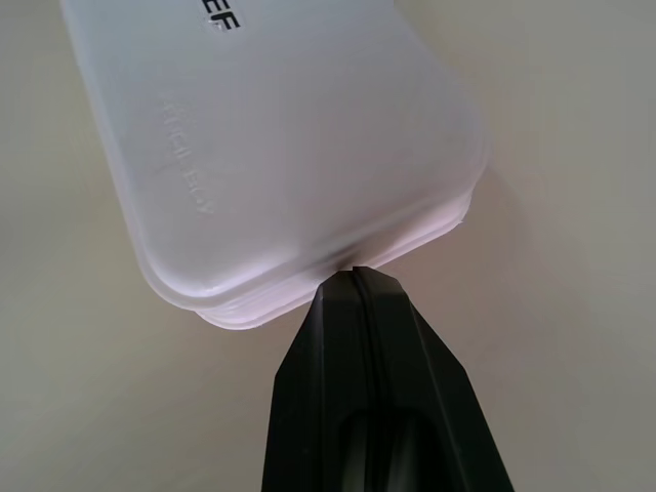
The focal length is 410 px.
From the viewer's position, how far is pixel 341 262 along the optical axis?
8.9 centimetres

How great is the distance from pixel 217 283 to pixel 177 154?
3.3cm

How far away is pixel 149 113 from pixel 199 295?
48 millimetres

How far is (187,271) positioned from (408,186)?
2.07 inches

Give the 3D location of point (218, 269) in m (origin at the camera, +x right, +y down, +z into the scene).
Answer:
(-0.022, 0.005, 0.087)

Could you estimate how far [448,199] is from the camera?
0.092 meters

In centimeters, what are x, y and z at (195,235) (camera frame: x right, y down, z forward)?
(-2.8, -0.2, 9.0)

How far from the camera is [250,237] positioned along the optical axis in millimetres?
88

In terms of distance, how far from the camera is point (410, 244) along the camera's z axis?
0.102 m

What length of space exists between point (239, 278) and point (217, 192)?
2.1 cm

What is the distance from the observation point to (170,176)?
0.094 metres

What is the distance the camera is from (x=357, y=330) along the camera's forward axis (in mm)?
68

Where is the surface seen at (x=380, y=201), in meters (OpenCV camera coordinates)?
(0.013, -0.010, 0.090)

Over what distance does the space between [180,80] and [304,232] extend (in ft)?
0.174

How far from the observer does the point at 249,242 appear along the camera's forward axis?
0.088 metres

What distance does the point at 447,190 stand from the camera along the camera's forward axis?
0.091m

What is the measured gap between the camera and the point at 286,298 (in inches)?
3.76
